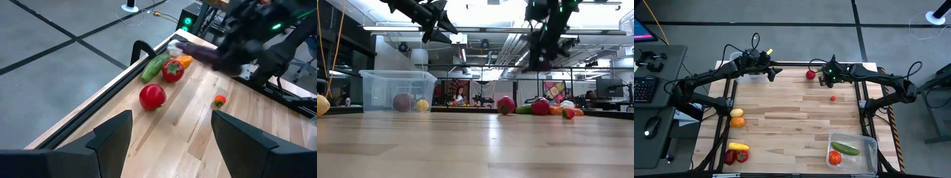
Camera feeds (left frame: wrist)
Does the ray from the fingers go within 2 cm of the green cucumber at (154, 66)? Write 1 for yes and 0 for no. 0
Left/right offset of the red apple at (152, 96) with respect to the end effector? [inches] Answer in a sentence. The off-center distance of the red apple at (152, 96) from the gripper centerline is 1.1 in left.
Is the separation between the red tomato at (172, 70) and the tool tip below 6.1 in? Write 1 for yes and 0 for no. 0
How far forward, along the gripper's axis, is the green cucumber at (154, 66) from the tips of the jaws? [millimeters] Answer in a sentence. The forward offset of the green cucumber at (154, 66) from the gripper's fingertips along the tool axis is 402 mm.
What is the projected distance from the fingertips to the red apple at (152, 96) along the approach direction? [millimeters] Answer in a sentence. Depth-wise, along the approach, the red apple at (152, 96) lies in front of the fingers by 273 mm.
